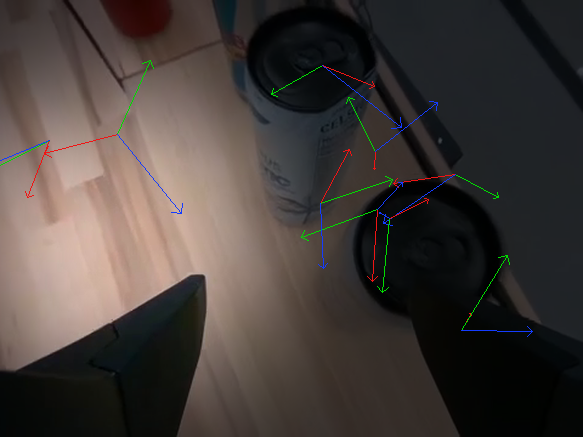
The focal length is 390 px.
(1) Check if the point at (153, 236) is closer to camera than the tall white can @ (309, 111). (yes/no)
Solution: No
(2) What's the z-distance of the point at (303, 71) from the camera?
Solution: 165 mm
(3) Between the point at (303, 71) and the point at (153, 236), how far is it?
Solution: 236 mm
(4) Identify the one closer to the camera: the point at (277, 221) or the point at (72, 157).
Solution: The point at (277, 221)
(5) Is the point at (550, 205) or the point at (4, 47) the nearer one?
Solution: The point at (4, 47)
